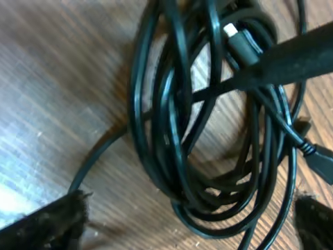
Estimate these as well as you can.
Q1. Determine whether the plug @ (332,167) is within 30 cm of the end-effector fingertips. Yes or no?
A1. Yes

